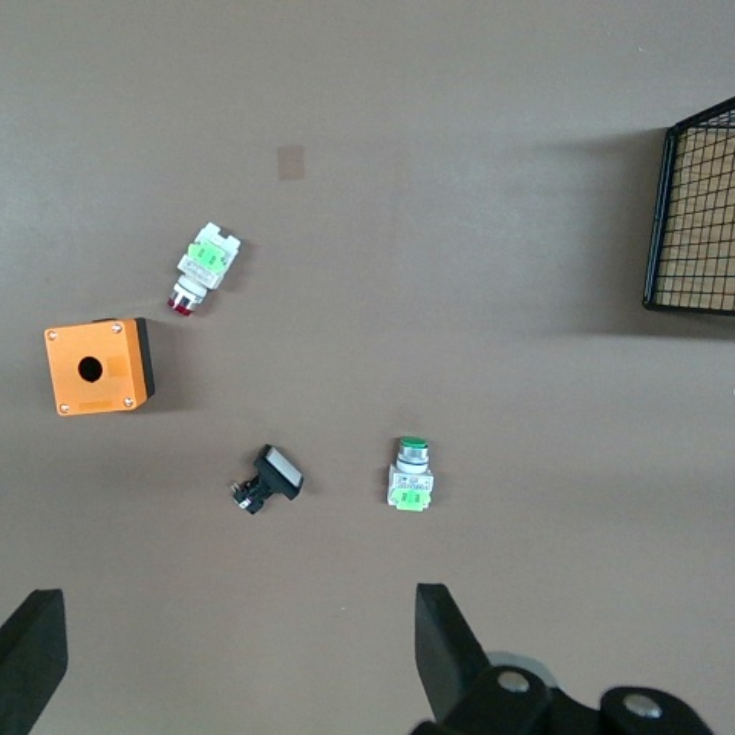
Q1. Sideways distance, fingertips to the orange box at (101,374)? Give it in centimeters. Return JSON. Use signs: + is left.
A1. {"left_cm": 14.3}

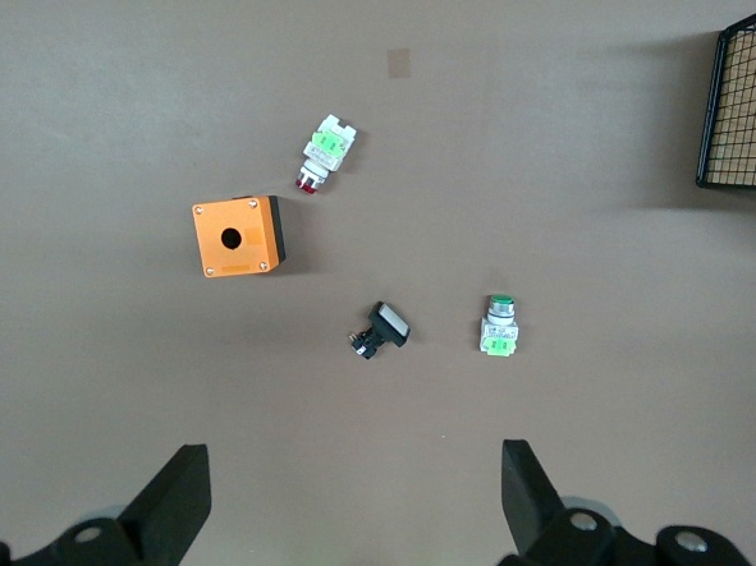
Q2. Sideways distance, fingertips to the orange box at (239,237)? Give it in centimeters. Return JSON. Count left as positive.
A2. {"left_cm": 14.5}

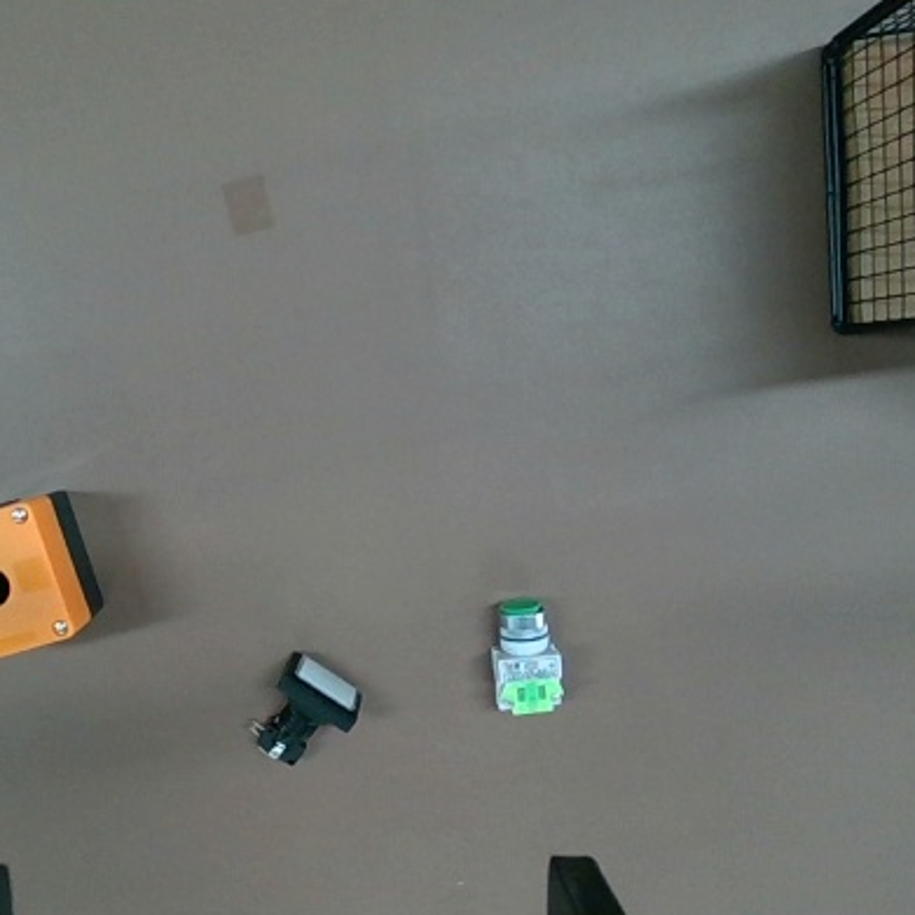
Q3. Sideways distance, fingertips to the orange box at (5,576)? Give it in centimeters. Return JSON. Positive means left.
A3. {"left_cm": 16.8}

